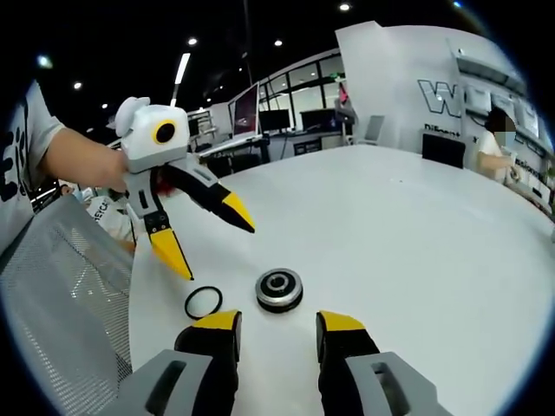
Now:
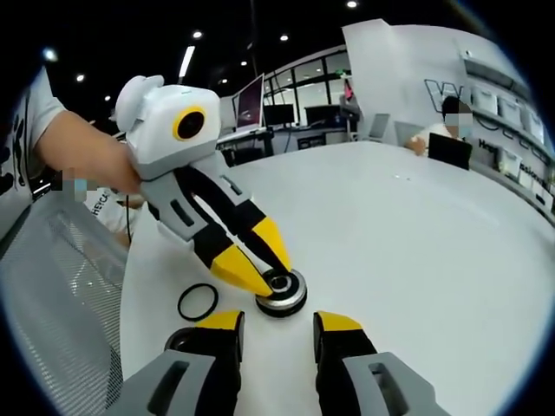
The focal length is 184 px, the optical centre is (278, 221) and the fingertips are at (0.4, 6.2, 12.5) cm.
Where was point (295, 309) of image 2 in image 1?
[293, 305]
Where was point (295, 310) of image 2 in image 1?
[292, 306]
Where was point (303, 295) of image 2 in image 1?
[299, 292]
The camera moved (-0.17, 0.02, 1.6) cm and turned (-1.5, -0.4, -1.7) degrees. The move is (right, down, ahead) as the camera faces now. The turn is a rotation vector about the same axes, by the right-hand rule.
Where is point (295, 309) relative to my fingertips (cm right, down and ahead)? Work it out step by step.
In image 1: (293, 305)
Lens distortion: small
With the camera's turn undone = (293, 305) rotated by (1.5, 0.4, 1.7) degrees = (292, 300)
Shift in y = 300 - 309 = -9 px, too small to triangulate
Estimated depth: about 13.1 cm
Right of the camera: about 1.3 cm
Down from the camera: about 6.8 cm
Offset = (right, down, depth) - fingertips = (1.3, 6.8, 13.1) - (0.4, 6.2, 12.5) = (0.9, 0.6, 0.6) cm
If I closed now, would that point be between the fingertips? maybe
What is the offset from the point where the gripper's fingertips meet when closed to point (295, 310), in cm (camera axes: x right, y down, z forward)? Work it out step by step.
In image 1: (292, 306)
Lens distortion: small
With the camera's turn undone = (292, 306) rotated by (1.5, 0.4, 1.7) degrees = (291, 301)
Shift in y = 301 - 310 = -9 px, too small to triangulate
Estimated depth: about 13.1 cm
Right of the camera: about 1.3 cm
Down from the camera: about 6.9 cm
Offset = (right, down, depth) - fingertips = (1.3, 6.9, 13.1) - (0.4, 6.2, 12.5) = (0.9, 0.7, 0.6) cm
If I closed now, would that point be between the fingertips? maybe
